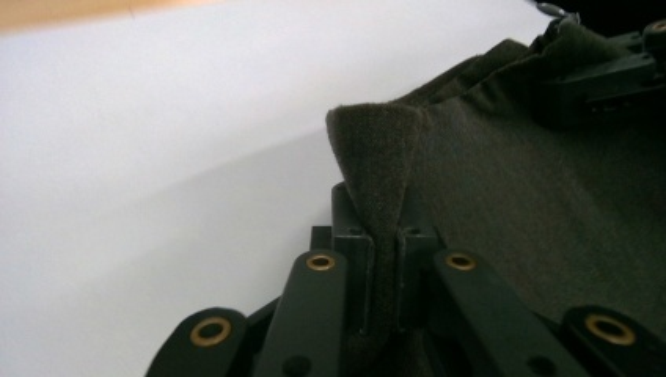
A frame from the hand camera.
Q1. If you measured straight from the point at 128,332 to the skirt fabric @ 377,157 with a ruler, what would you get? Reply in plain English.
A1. The skirt fabric @ 377,157 lies at a distance from the point at 128,332 of about 133mm.

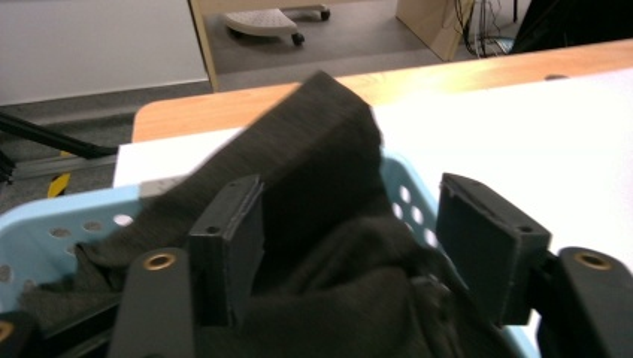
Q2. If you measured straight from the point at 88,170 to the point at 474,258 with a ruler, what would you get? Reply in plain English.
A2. The point at 474,258 lies at a distance from the point at 88,170 of about 1328mm.

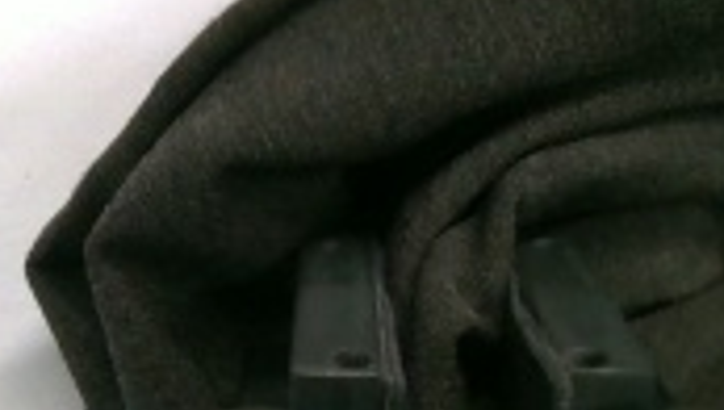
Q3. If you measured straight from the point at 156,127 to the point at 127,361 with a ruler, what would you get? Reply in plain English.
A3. The point at 127,361 lies at a distance from the point at 156,127 of about 27mm.

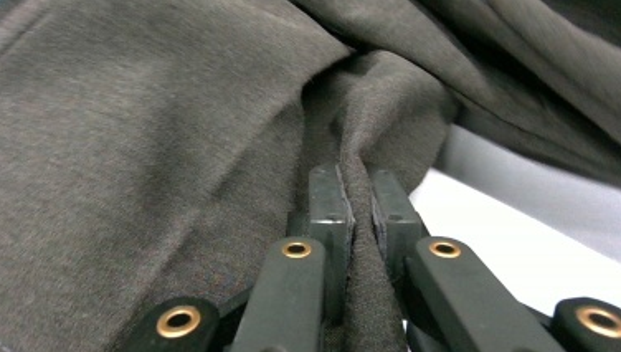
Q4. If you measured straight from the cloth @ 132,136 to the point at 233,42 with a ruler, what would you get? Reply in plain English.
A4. The point at 233,42 lies at a distance from the cloth @ 132,136 of about 55mm.

